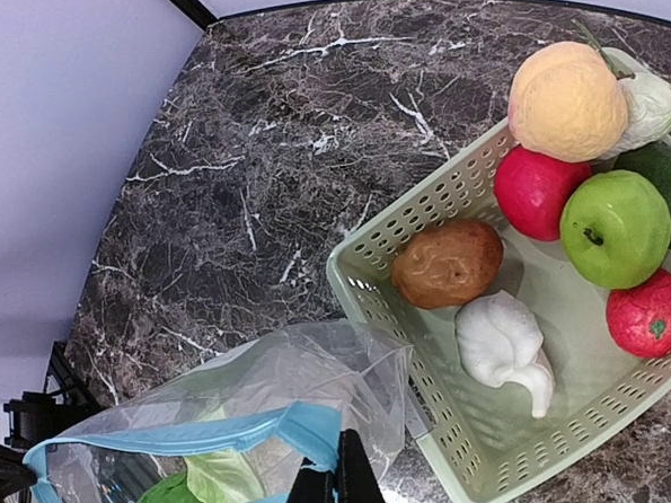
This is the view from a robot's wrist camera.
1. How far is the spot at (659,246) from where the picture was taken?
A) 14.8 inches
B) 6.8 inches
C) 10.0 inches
B
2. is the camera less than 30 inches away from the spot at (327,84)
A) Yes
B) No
A
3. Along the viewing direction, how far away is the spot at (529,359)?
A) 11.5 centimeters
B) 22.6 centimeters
B
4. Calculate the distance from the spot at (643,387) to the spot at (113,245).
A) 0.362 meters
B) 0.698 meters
B
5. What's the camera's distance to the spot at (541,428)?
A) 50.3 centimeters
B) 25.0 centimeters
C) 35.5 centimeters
B
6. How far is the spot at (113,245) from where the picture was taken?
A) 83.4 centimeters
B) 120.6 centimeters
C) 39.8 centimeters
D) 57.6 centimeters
D
